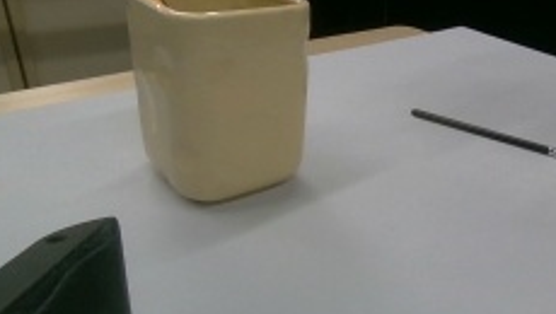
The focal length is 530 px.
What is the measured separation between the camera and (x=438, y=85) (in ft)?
1.638

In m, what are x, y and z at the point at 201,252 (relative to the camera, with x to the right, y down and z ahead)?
(-0.039, 0.050, 0.274)

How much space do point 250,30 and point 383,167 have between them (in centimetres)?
14.1

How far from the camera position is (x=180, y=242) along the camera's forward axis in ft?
0.924

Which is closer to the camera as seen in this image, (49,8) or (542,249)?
(542,249)

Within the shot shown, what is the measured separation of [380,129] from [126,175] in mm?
191

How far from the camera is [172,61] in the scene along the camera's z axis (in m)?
0.266

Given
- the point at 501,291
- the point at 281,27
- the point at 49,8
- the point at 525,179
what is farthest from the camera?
the point at 49,8

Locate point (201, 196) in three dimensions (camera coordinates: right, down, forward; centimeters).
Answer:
(-4.2, 2.3, 30.1)

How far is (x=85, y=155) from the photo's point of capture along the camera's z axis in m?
0.362

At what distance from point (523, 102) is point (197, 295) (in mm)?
364

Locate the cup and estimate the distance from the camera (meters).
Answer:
(218,85), 0.271 meters

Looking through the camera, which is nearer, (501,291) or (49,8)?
(501,291)

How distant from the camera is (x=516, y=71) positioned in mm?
544

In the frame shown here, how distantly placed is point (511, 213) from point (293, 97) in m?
0.150

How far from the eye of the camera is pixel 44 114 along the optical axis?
416mm

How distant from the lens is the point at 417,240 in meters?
0.285

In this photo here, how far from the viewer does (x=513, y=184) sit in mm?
339
